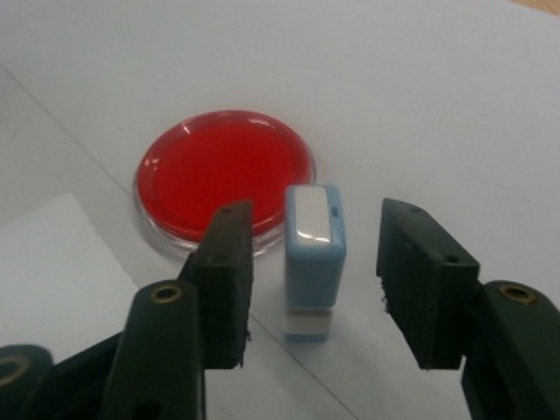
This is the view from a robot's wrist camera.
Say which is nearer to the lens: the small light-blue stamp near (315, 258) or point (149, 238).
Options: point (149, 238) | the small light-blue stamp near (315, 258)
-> the small light-blue stamp near (315, 258)
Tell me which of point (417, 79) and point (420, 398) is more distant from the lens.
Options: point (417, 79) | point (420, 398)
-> point (417, 79)
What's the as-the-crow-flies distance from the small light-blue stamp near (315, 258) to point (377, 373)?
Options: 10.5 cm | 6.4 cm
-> 6.4 cm
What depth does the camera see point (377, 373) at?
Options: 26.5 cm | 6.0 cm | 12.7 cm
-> 12.7 cm
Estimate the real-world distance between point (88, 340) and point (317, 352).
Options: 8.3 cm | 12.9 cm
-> 8.3 cm
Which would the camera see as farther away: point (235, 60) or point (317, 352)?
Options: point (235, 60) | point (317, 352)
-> point (235, 60)
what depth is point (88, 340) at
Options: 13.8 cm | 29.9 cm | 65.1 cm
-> 13.8 cm
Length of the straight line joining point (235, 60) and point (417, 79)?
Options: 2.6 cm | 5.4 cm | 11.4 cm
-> 11.4 cm
